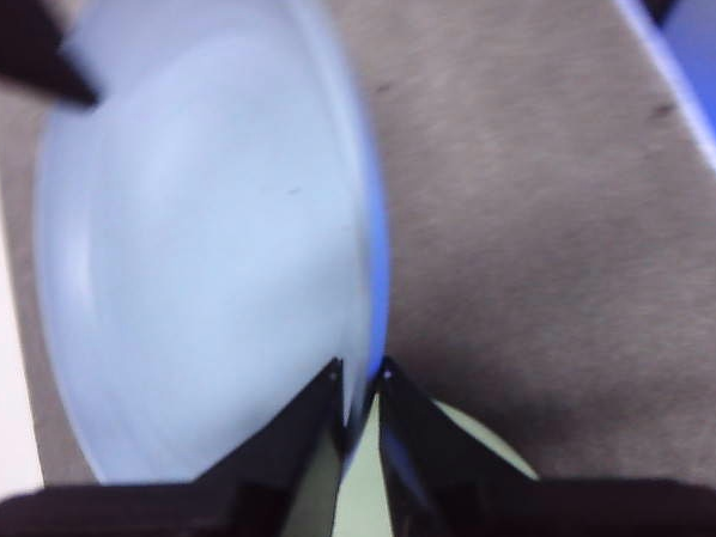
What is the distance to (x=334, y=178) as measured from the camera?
0.14 meters

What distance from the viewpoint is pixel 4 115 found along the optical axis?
2.562ft

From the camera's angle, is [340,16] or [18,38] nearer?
[18,38]

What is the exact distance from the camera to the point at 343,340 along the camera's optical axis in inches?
5.45

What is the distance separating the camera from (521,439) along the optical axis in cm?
27.7

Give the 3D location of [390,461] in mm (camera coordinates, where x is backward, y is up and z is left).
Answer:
(-108, -38, -7)

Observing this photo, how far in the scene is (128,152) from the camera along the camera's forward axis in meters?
0.18

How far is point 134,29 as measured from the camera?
167 millimetres

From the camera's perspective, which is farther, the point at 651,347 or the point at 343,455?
the point at 651,347

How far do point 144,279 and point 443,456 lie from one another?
0.13 meters

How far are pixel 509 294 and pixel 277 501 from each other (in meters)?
0.23

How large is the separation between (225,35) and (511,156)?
0.550 feet

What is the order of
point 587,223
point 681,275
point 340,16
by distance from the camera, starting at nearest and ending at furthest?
point 681,275
point 587,223
point 340,16

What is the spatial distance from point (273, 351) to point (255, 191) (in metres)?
0.05

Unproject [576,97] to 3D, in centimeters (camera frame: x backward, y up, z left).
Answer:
(-25.8, 8.1, -10.3)

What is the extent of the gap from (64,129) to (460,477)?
17.2 centimetres

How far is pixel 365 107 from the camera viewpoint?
0.34m

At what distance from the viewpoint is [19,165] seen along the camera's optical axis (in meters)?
0.74

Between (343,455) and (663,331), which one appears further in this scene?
(663,331)

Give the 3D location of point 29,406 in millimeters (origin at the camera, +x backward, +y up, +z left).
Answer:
(-713, -179, 428)

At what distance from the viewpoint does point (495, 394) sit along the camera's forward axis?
0.29 meters

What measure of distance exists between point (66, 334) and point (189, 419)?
0.200 feet

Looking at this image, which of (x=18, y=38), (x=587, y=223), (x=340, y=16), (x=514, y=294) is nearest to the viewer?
(x=18, y=38)
